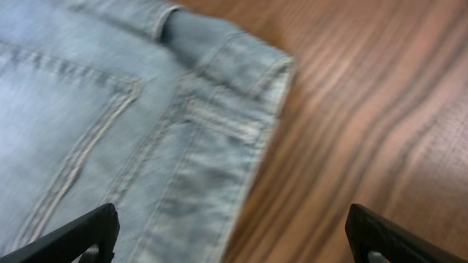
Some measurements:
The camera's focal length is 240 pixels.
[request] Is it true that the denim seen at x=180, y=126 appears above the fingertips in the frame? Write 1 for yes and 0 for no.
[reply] 1
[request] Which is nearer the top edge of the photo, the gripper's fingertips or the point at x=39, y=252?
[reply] the gripper's fingertips
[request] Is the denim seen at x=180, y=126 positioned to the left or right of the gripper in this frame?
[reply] left
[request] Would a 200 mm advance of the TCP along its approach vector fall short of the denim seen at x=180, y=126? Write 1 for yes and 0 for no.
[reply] 0
